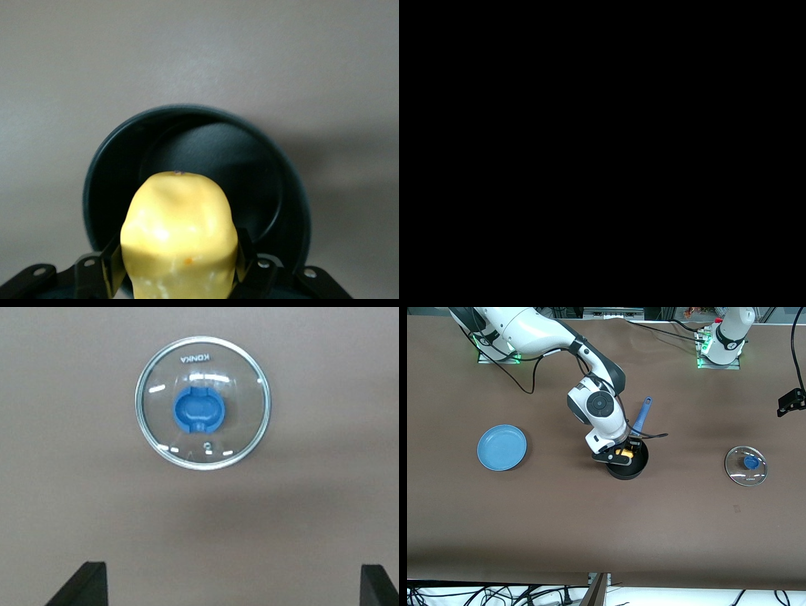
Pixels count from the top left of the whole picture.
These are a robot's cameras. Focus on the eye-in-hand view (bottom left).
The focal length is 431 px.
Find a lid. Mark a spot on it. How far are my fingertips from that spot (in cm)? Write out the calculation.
Where the fingertips would meet: at (235, 572), depth: about 16.4 cm
Lid: at (202, 402), depth: about 50.5 cm
Forward = object depth - fingertip depth = 50.5 - 16.4 = 34.1 cm
Right of the fingertips: about -6.1 cm
Down from the fingertips: about -7.1 cm
Total distance = sqrt(forward^2 + right^2 + down^2) = sqrt(34.1^2 + (-6.1)^2 + (-7.1)^2) = 35.4 cm
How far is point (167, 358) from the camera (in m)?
0.543
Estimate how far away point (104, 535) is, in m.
0.579
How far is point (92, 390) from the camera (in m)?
0.550
